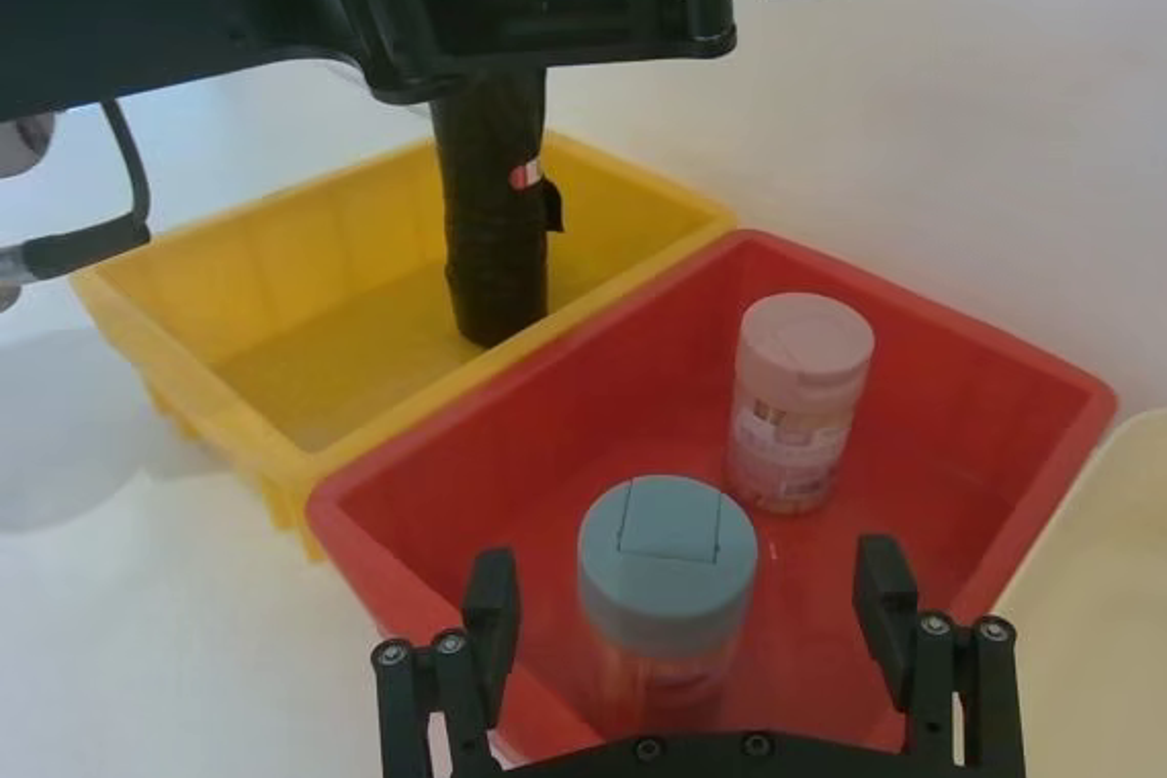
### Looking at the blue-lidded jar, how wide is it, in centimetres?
4.5 cm

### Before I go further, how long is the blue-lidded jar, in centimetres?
7.1 cm

